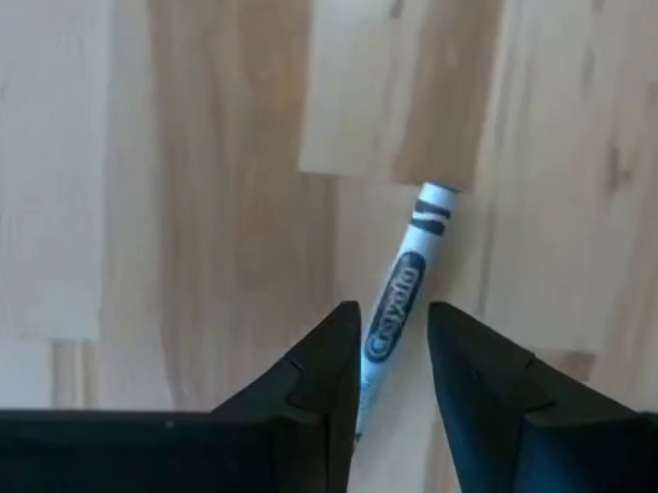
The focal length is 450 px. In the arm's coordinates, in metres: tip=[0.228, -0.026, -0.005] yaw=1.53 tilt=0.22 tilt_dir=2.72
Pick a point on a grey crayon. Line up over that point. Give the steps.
Grey crayon: pixel (402, 290)
Spot straight below the gripper: (398, 319)
Error right in the image ≈ 0.001 m
Error up in the image ≈ 0.008 m
Image right, in the arm's axes = (cos(yaw), sin(yaw)) = (cos(1.53), sin(1.53)) = (0.041, 0.999)
Image up, in the arm's axes = (-sin(yaw), cos(yaw)) = (-0.999, 0.041)
Move = error right × image right + error up × image up = 0.001 × (0.041, 0.999) + 0.008 × (-0.999, 0.041) = (-0.008, 0.001) m
New position = tip + move = (0.228, -0.026) + (-0.008, 0.001) = (0.220, -0.025) m
Length of the move = √((-0.008)² + 0.001²) = 0.008 m
Lined up to begin with (within 0.02 m)? 0.008 < 0.02, so yes
